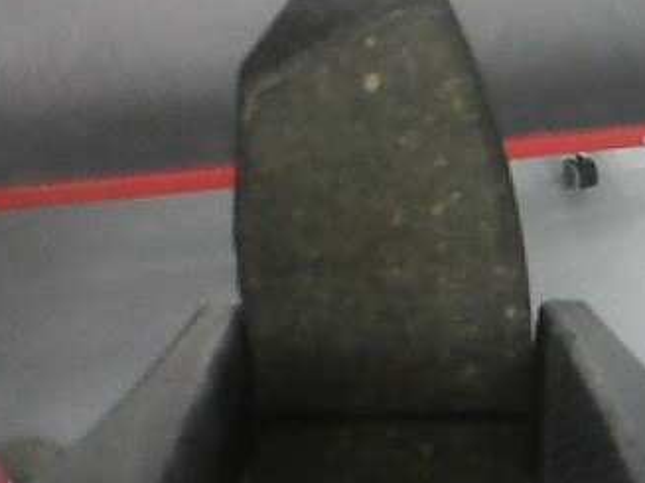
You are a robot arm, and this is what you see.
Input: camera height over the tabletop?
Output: The camera is at 0.355 m.
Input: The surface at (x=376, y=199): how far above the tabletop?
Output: Its height is 0.275 m.
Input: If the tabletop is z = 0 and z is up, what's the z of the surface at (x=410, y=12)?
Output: Its height is 0.290 m.
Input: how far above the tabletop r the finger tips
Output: The tips are 0.254 m up.
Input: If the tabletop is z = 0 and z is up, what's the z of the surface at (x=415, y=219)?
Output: Its height is 0.273 m.
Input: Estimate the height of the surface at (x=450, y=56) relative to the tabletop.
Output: It's 0.287 m up.
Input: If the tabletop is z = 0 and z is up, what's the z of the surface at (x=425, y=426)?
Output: It's 0.257 m up.
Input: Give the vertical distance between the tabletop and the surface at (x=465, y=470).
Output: It's 0.253 m up.
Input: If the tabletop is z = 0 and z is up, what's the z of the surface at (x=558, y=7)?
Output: It's 0.000 m up.
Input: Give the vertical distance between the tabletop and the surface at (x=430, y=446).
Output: It's 0.255 m up.
